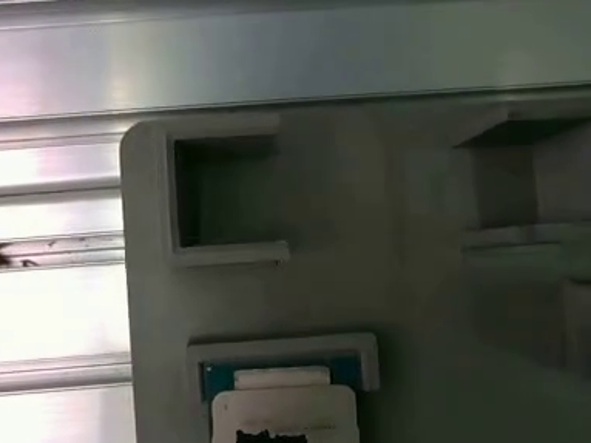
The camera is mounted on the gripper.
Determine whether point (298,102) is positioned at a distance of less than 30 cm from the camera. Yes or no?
Yes
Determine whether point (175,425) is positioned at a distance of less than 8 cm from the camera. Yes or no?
No
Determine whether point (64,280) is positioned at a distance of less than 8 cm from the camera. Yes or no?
No
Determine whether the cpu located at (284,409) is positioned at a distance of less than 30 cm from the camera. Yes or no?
Yes
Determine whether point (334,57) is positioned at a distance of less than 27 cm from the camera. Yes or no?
Yes
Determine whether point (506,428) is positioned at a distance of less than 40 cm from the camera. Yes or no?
Yes
